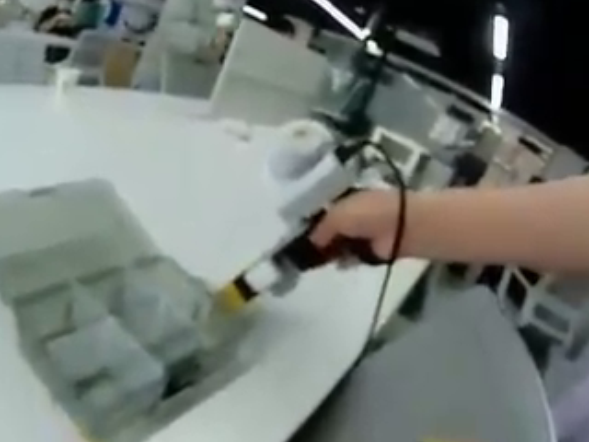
Measured in 3D, the distance from the surface at 442,153 to the surface at 348,127 is 3.47 m.
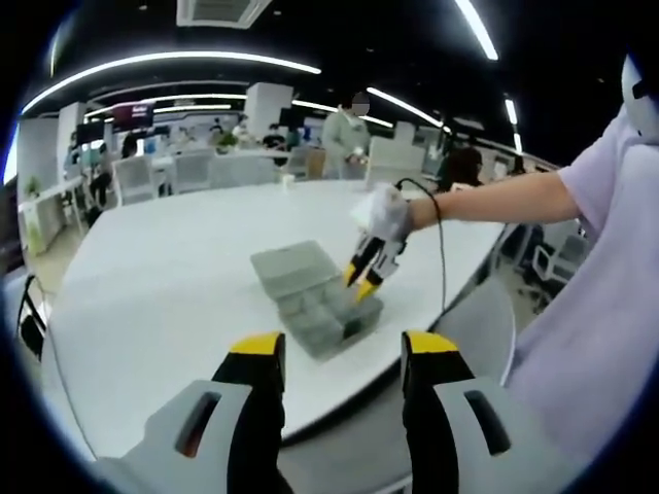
Measured in 3D, the distance from the surface at 221,125 to the surface at 449,295 is 6.33 m.
